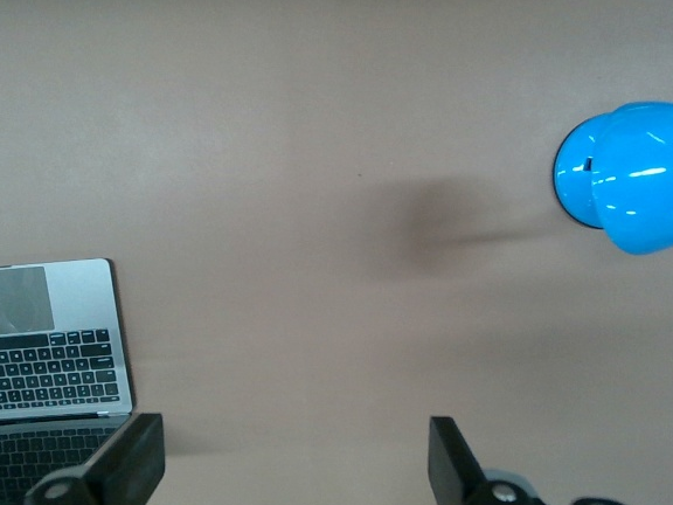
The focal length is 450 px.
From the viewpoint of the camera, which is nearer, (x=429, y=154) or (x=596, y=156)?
(x=596, y=156)

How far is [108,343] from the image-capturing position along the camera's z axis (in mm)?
582

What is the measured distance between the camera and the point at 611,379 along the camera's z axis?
59.8 cm

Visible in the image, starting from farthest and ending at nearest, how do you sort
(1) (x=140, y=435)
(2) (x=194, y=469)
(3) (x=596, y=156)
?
(2) (x=194, y=469), (3) (x=596, y=156), (1) (x=140, y=435)

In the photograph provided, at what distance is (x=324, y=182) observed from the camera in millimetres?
564

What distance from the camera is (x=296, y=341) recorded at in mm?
590

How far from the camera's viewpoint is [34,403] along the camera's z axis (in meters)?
0.594

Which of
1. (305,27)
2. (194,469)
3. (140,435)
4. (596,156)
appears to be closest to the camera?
(140,435)

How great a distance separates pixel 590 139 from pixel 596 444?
40.5 cm

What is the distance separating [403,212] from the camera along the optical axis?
1.868 feet

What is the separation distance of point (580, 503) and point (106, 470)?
11.3 centimetres

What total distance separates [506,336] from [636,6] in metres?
0.423

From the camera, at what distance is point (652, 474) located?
0.615 m

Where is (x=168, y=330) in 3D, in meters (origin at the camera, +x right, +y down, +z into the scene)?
(-0.220, 0.102, 0.586)

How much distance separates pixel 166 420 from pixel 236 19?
522 millimetres

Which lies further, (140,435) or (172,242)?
(172,242)

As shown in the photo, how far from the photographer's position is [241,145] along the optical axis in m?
0.557

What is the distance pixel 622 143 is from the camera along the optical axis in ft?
1.072

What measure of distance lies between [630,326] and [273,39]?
0.580 metres

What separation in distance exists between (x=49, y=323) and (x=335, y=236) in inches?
15.36

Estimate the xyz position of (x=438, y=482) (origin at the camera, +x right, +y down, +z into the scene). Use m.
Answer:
(0.030, 0.068, 0.132)

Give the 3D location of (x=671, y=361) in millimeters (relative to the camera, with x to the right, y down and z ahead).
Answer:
(442, 144, 595)
